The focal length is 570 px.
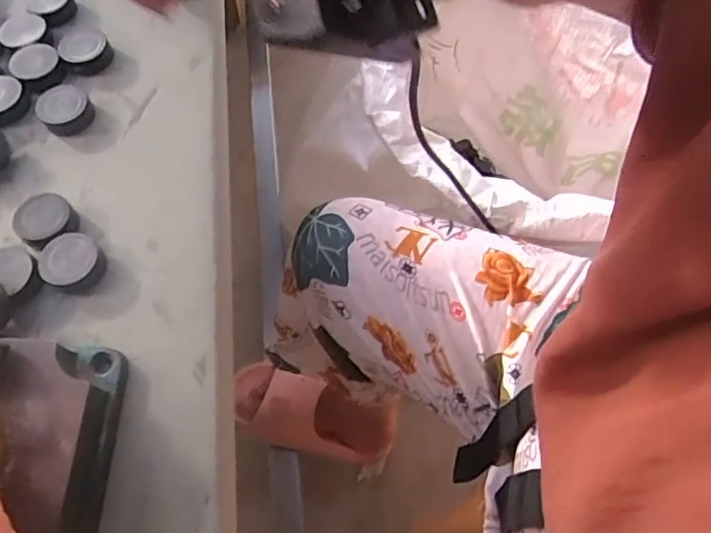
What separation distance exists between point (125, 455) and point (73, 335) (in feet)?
0.239

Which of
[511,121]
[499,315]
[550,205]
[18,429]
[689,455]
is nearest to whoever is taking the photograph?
[689,455]

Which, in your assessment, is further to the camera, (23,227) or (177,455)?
(23,227)

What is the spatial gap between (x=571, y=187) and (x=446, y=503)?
50.8 cm

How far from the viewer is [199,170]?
13.37 inches

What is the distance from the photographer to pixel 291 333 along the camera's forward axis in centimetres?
59.2

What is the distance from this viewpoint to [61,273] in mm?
319

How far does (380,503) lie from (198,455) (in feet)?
2.169

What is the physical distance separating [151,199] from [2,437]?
0.152 meters

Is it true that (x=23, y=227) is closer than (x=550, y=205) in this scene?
Yes

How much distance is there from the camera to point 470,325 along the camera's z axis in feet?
1.369

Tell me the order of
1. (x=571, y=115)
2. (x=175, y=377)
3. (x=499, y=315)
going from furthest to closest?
(x=571, y=115), (x=499, y=315), (x=175, y=377)

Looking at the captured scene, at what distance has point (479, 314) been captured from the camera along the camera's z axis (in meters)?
0.416

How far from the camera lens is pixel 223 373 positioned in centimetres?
30.7

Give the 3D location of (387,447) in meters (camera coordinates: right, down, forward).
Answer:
(0.044, 0.251, 0.787)

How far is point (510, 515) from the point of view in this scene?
337 mm

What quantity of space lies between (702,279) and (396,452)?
76.5cm

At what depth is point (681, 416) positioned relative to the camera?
0.208 meters

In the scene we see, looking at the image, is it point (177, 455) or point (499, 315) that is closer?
point (177, 455)

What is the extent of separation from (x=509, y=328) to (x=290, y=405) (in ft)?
1.326

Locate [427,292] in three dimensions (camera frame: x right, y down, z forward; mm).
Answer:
(54, 19, 423)

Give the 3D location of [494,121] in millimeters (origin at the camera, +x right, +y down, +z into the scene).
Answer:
(185, -194, 757)

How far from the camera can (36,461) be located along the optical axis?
0.845 ft
